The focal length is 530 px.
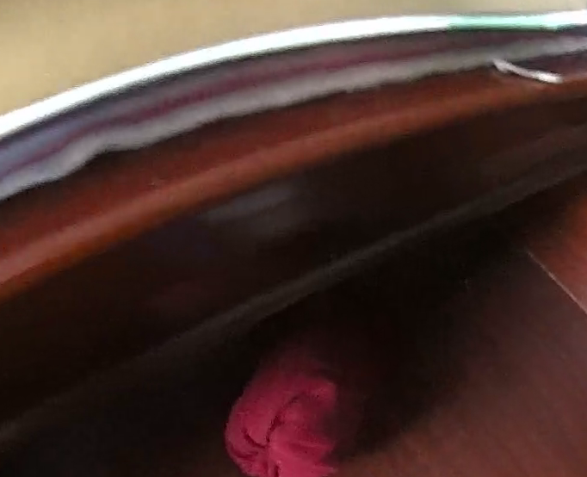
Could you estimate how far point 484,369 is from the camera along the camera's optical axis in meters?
0.228

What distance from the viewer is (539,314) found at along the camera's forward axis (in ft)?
0.836

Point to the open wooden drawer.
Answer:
(565, 340)

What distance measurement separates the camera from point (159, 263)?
76 millimetres

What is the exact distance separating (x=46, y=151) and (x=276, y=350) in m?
0.122

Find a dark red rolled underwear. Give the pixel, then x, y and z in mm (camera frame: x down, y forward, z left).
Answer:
(289, 426), at (57, 153, 1)

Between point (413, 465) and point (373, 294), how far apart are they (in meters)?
0.088

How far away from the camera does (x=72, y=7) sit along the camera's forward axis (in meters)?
0.070

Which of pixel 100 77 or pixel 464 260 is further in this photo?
pixel 464 260

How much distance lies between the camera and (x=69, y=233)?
0.063 meters

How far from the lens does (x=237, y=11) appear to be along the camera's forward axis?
0.286ft

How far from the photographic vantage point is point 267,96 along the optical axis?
0.082 m

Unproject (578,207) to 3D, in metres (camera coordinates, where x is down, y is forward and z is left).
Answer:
(-0.024, 0.246, -0.146)

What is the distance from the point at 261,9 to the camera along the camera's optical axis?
8.9 centimetres

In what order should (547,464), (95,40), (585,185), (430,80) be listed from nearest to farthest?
(95,40)
(430,80)
(547,464)
(585,185)

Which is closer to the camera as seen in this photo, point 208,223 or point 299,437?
point 208,223

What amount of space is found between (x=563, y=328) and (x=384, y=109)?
8.49 inches

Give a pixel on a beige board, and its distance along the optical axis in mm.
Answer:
[91, 14], 73 mm

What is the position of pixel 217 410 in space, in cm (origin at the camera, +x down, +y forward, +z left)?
(6.9, 20.4, 3.1)
